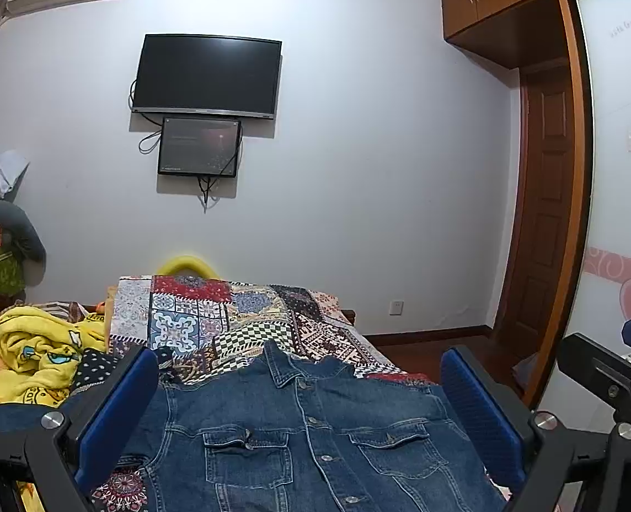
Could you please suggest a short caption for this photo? Robot grippers over a denim jacket
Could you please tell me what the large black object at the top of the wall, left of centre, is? It is a flat-screen television mounted on the wall.
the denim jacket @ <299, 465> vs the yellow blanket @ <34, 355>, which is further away yellow blanket
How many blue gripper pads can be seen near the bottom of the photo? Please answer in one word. Two
